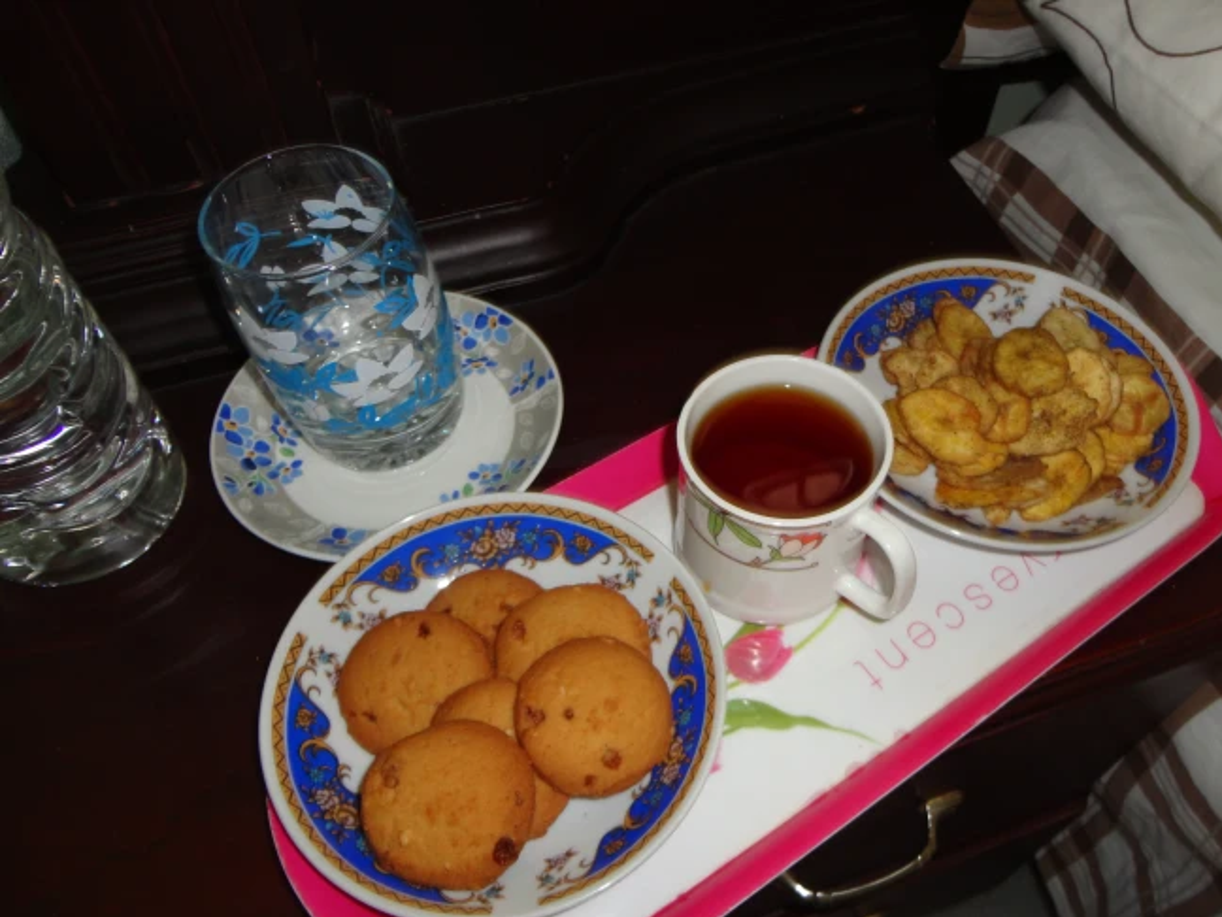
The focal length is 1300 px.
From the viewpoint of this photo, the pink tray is 47 centimetres away.
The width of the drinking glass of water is 8 centimetres.
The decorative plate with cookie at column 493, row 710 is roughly 17 centimetres across.
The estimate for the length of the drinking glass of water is 13 centimetres.
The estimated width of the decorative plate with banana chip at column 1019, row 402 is 16 centimetres.
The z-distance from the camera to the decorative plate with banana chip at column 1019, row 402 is 53 centimetres.
